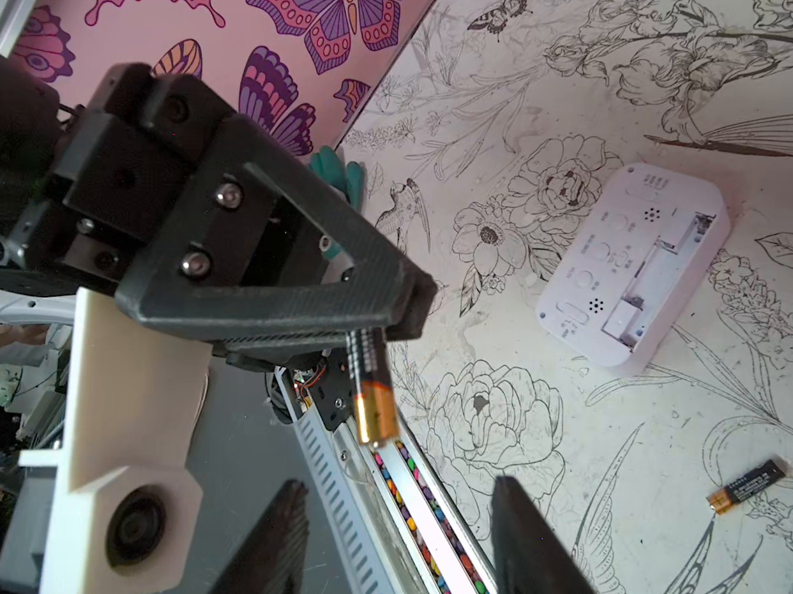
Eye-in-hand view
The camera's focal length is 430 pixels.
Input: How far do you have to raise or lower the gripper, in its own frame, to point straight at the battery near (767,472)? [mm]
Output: The TCP, moving up or down in the gripper's own frame to center on the battery near (767,472), needs to go 129 millimeters down.
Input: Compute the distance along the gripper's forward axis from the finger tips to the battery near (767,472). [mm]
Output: The remaining forward travel before the fingers are even with the battery near (767,472) is 113 millimeters.
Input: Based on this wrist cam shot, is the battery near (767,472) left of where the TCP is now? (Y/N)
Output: N.
